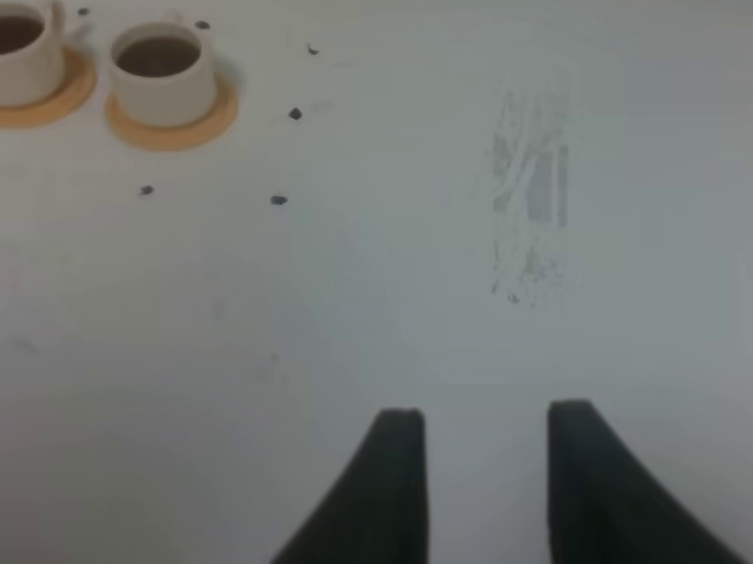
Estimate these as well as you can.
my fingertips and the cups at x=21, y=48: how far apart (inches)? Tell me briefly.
Measured at the fingertips, my distance to the cups at x=21, y=48 is 17.4 in.
